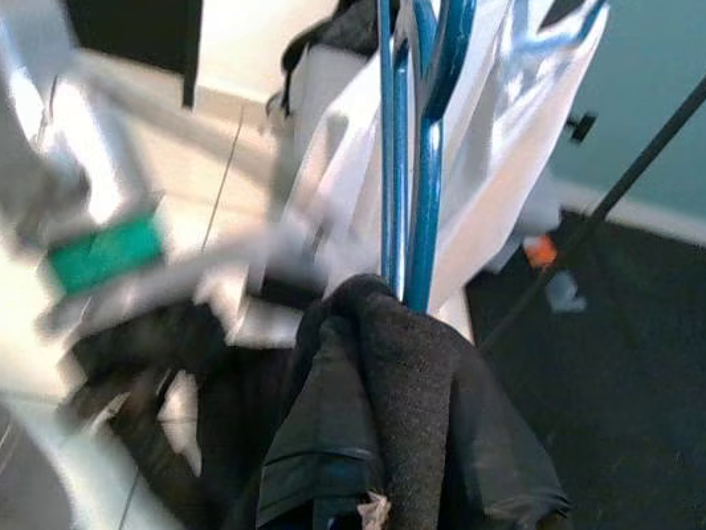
Depth reading at the garment at 409,418? Measure in mm. Roughly is fine. Don't use digits.
seventy millimetres
Of point 325,349 and point 150,440, is the latter farther from the camera?
yes
From this vantage point, how far off is point 449,513? Measure in mm. Roughly is fine. Don't use digits.
sixty-five millimetres
How far does the camera sit from point 656,492? Measure in mm. Roughly is fine. Don't use digits.
one thousand ten millimetres
For my depth test, please say which of point 542,459 and point 138,388 is the farther object.
point 138,388
